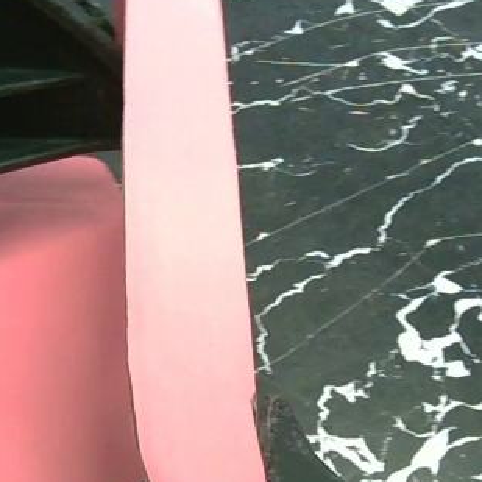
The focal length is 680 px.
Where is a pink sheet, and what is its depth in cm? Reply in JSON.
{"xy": [189, 312], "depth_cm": 10.7}
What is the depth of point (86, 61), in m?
0.172
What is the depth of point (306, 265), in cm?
23.0
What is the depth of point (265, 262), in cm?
22.7
